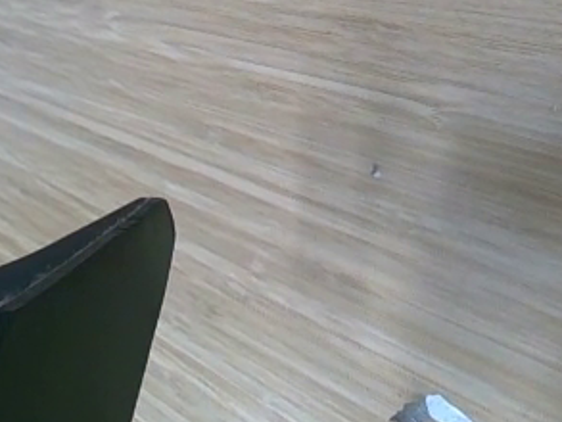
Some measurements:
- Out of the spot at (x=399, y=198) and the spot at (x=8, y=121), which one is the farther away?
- the spot at (x=8, y=121)
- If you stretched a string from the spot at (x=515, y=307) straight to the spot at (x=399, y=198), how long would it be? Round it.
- 0.04 meters
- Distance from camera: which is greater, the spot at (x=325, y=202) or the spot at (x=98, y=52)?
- the spot at (x=98, y=52)
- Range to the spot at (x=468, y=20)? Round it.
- 0.16 meters
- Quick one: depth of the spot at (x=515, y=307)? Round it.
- 0.16 meters
